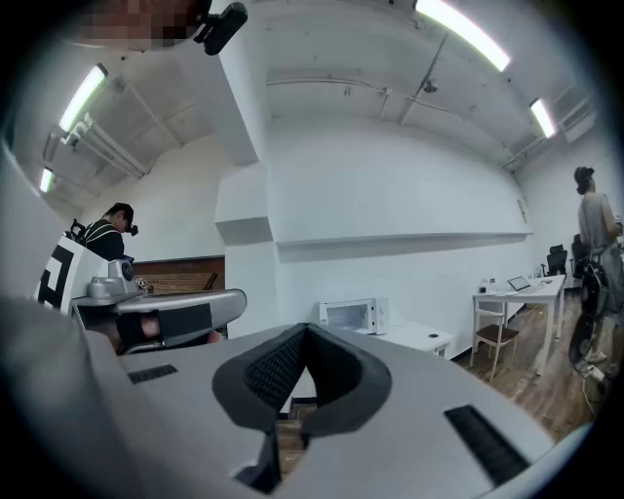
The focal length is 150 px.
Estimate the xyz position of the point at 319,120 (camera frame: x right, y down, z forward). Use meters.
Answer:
(0.113, -1.546, 1.413)

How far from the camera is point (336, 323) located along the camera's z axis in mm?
1030

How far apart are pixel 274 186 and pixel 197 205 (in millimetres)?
810

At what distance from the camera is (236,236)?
1.042 metres

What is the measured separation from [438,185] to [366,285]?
1.379 metres

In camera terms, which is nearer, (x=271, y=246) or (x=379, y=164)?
(x=271, y=246)

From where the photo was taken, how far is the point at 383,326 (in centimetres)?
83.6

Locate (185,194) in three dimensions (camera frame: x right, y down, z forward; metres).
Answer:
(-1.327, -0.599, 1.245)

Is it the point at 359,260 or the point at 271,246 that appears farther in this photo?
the point at 359,260

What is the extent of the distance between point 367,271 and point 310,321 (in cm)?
64.3

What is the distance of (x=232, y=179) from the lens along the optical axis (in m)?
1.026

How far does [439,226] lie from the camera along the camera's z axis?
1.144 m

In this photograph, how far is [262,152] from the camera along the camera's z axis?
1130 mm

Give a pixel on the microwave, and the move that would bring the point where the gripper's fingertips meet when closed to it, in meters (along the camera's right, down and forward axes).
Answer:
[354,315], offset (0.346, 0.442, 0.934)

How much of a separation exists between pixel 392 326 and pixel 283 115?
2.506 m

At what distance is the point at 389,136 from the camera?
1378mm

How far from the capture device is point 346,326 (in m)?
1.012
